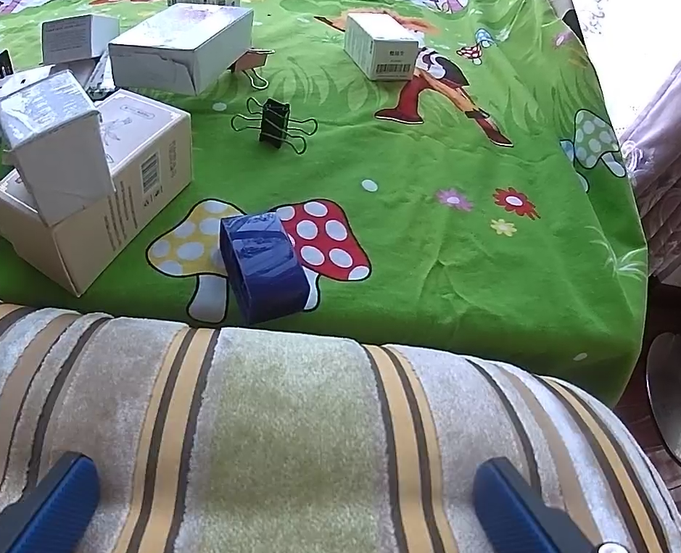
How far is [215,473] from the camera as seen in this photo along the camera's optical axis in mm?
101

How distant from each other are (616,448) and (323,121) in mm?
267

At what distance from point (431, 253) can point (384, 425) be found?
145 mm

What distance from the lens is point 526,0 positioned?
1.317ft

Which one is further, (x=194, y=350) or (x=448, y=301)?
(x=448, y=301)

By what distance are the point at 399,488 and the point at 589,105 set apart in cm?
36.6

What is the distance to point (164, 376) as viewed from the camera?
121 millimetres

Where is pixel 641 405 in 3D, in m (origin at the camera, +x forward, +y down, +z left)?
(0.996, 0.322, -0.850)

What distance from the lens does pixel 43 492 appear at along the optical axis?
76mm

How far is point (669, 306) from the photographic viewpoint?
3.856ft

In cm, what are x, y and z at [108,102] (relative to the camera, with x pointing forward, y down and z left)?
(20.2, -9.7, 12.0)

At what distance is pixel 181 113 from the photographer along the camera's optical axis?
0.205m

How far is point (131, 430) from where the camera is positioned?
4.14 inches

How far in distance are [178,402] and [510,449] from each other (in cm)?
9.9

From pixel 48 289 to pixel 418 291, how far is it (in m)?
0.191

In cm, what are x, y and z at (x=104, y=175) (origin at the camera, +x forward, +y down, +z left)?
(15.6, -4.3, 9.2)

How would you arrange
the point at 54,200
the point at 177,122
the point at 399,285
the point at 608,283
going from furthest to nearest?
the point at 608,283 > the point at 399,285 > the point at 177,122 > the point at 54,200

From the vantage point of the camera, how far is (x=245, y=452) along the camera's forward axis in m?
0.106

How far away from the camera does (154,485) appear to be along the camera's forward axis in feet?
0.320

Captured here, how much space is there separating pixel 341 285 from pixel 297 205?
5.7 cm

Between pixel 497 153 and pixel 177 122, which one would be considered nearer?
pixel 177 122

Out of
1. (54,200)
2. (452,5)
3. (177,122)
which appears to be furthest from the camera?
(452,5)

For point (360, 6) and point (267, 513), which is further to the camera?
point (360, 6)
